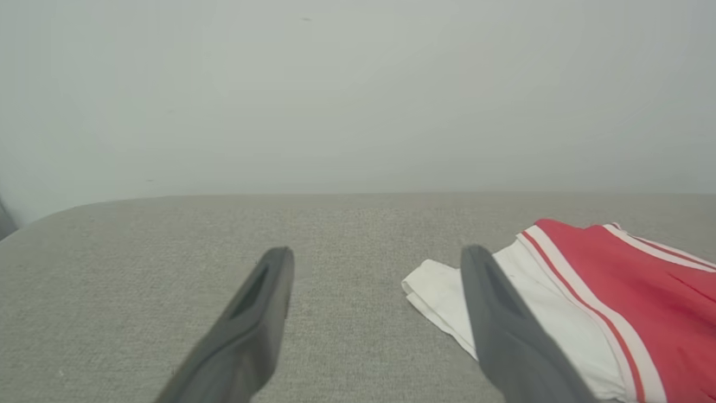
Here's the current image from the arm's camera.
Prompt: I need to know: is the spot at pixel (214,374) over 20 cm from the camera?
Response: no

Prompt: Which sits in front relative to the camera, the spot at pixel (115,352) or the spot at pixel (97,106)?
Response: spot at pixel (115,352)

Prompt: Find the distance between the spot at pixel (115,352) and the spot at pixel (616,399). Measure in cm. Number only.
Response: 29.3

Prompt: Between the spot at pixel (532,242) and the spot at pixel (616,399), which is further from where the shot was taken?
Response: spot at pixel (532,242)

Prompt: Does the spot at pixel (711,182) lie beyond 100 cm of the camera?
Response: no

